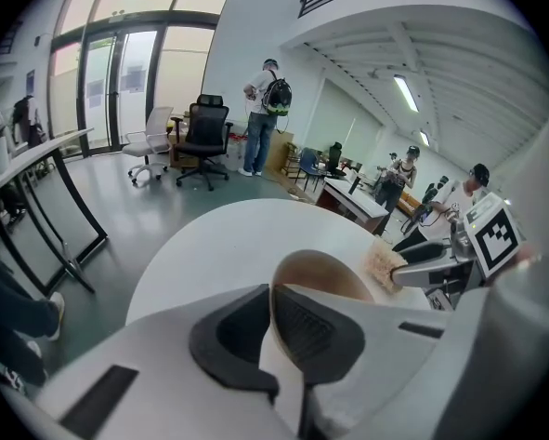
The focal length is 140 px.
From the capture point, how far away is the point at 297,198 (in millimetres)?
2003

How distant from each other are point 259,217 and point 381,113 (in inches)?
235.42

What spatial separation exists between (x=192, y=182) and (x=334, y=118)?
3762 millimetres

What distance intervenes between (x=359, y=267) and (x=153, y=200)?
163.8 cm

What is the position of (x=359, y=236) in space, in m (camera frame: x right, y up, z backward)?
(0.218, -0.043, -0.325)

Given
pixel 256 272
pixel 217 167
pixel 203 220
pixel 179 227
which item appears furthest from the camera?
pixel 217 167

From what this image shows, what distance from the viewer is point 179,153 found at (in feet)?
5.30

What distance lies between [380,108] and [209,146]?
5.40m

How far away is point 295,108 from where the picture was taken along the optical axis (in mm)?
2494

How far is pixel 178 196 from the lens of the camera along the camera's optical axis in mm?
1260

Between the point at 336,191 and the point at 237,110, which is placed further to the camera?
the point at 237,110

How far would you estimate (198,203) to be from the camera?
4.187 feet

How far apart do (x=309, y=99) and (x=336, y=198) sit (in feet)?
8.97

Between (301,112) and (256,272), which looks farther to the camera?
(301,112)

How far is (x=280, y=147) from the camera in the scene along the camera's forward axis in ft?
9.49

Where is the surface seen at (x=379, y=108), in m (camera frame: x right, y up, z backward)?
(3.455, 3.621, -3.185)

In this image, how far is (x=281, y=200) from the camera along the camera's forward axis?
34.3 cm

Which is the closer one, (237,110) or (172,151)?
(172,151)

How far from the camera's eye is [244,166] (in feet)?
6.56

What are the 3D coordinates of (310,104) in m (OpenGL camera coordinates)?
(0.827, 2.586, -2.556)

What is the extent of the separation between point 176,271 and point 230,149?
2.15 metres

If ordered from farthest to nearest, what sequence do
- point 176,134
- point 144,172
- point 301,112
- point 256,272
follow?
1. point 301,112
2. point 144,172
3. point 176,134
4. point 256,272

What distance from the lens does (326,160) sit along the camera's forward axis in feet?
12.42
